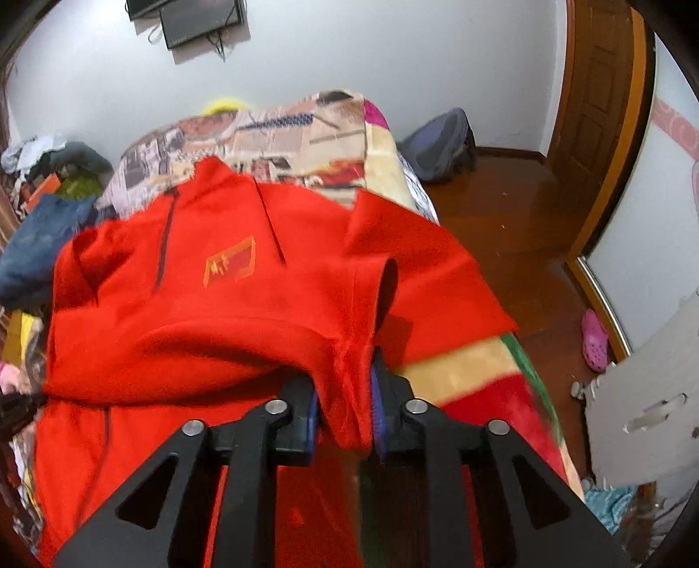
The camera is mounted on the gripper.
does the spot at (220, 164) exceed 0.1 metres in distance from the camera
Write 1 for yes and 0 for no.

1

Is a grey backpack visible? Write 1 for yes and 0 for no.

1

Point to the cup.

no cup in this image

